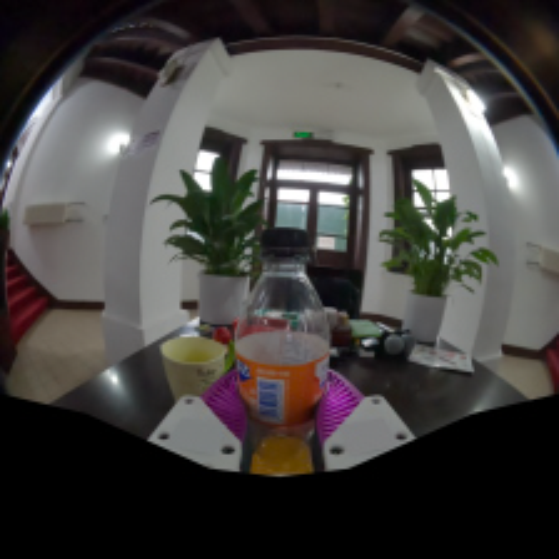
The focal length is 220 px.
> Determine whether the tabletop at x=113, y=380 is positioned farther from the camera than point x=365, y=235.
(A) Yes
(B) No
B
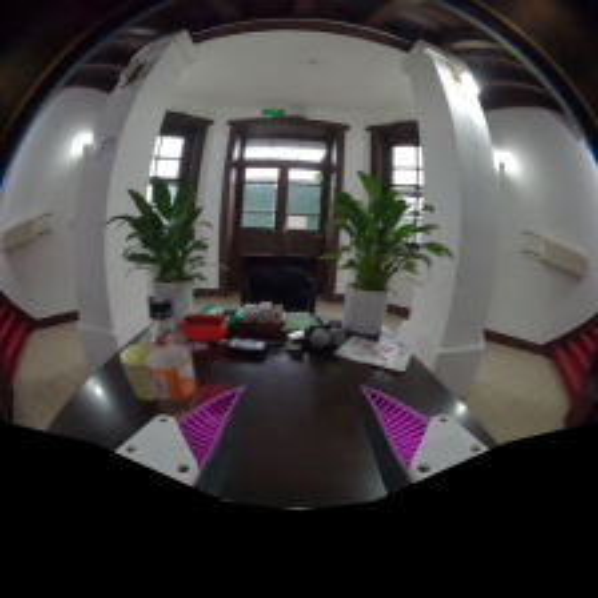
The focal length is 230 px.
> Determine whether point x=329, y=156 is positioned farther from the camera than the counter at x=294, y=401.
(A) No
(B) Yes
B
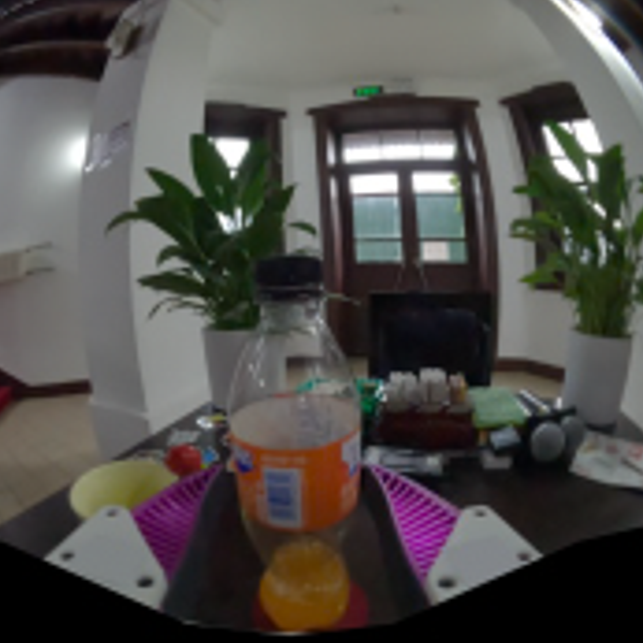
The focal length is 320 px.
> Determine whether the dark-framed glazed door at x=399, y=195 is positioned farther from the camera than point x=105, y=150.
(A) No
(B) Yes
B
